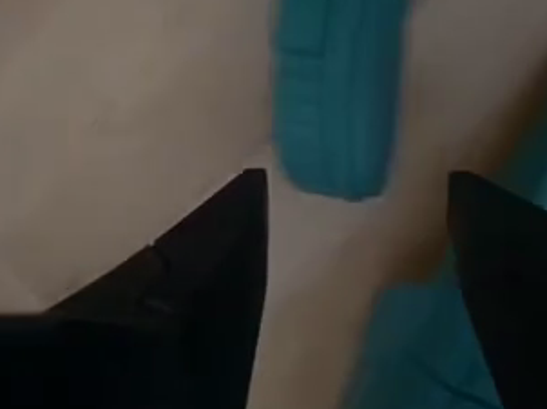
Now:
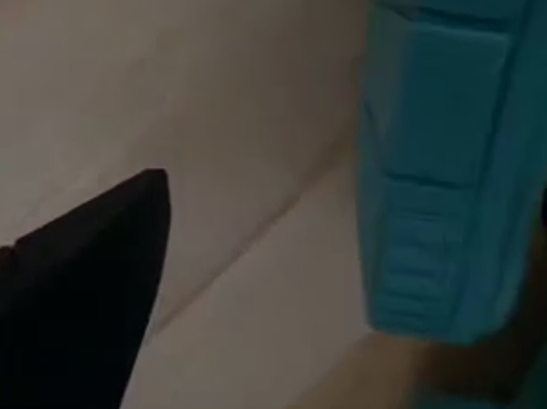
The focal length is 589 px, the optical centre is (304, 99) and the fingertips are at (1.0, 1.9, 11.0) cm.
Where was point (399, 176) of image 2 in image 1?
[288, 50]
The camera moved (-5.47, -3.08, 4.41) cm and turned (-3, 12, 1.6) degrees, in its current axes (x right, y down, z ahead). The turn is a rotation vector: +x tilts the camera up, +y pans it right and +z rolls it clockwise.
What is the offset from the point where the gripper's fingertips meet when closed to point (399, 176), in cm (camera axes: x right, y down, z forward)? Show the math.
In image 1: (288, 50)
Lens distortion: small
Corrected for the turn = (288, 50) rotated by (3, -12, -1.6) degrees = (160, 19)
Disparity in x = 160 - 399 = -239 px
Pixels from centre = 160 - 304 = -144 px
Depth = (focal length * move right - pixels from centre * move ahead) / disparity = (589 * (-5.47) - (-144) * 4.41) / (-239) = (-3221.83 - (-635.04)) / (-239) = -2586.79 / (-239) = 10.8 cm
Right of the camera = (x - centre x) * depth / focal length = (399 - 304) * 10.8 / 589 = 1.7 cm
Down from the camera = (y - centre y) * depth / focal length = (176 - 99) * 10.8 / 589 = 1.4 cm
From the fingertips = (right, down, depth) - fingertips = (1.7, 1.4, 10.8) - (1.0, 1.9, 11.0) = (0.7, -0.5, -0.2) cm
If I closed now, would that point be between the fingertips? yes
